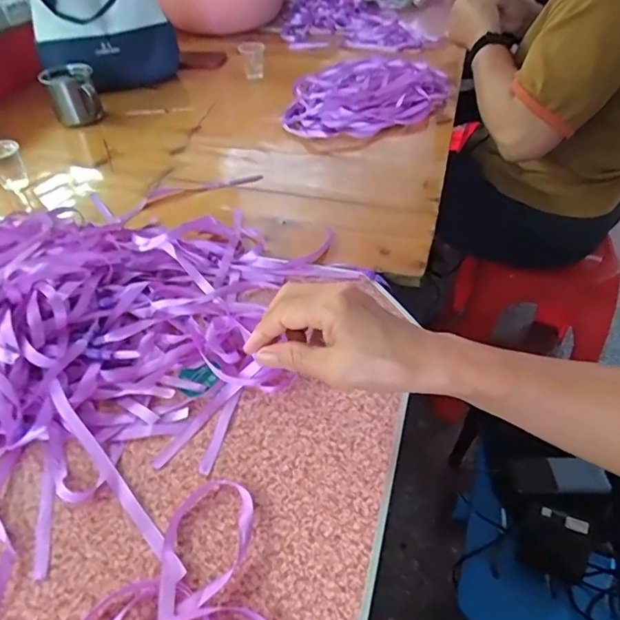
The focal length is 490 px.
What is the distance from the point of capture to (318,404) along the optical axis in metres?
0.419

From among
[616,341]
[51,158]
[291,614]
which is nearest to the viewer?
[291,614]

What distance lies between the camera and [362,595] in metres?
0.314

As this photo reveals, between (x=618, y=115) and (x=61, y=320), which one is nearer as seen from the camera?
(x=61, y=320)

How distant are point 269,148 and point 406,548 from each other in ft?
2.724

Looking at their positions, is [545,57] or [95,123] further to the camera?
[95,123]

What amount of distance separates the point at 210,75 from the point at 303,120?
37.6 centimetres

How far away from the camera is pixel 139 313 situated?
0.487 meters

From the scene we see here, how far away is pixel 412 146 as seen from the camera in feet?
2.379

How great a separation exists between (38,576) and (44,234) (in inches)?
14.30

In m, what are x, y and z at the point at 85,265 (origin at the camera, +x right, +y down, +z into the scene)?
(-0.227, -0.045, 0.496)

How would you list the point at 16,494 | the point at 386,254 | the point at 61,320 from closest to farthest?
1. the point at 16,494
2. the point at 61,320
3. the point at 386,254

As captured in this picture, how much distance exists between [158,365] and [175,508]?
0.132 m

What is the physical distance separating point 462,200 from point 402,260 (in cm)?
43.8

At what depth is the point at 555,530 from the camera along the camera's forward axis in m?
0.621

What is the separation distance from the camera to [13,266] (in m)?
0.438

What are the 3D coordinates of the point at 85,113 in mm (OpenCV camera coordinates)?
(-373, -326, 815)

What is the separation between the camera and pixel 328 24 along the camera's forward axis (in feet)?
3.864

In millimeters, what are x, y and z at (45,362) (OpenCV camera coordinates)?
(-221, 44, 410)

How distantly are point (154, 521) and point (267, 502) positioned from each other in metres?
0.082

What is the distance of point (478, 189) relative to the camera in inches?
35.05

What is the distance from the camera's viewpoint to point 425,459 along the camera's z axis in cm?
109.2

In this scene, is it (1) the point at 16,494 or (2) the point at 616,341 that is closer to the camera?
(1) the point at 16,494
